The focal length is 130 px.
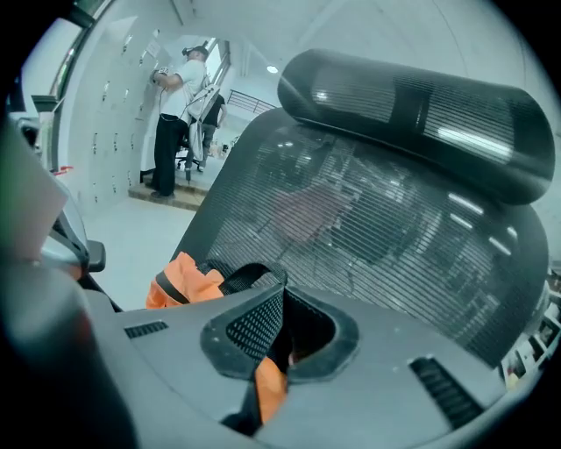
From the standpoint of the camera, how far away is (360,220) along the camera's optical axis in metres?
0.137

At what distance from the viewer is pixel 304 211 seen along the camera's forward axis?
17.1cm

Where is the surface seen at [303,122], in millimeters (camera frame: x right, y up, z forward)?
(34, 158, 182)

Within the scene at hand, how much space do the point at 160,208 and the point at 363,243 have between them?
5.900 feet

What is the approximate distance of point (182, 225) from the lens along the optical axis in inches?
47.54

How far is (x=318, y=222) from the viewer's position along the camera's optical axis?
0.161 m

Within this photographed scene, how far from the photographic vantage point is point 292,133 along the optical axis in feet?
0.649

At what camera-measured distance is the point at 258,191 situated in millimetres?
210

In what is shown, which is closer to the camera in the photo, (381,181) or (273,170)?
(381,181)

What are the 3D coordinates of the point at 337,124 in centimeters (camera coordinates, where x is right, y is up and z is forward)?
(7.7, 13.4, 15.2)

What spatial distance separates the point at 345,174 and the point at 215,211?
0.218 meters

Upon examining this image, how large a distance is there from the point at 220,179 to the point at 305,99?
7.76 inches

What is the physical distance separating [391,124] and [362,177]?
7.7 centimetres

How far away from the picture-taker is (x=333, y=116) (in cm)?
14.9

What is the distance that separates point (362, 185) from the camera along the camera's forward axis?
0.462 ft

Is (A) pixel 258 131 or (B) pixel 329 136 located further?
(A) pixel 258 131

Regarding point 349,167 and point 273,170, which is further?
point 273,170
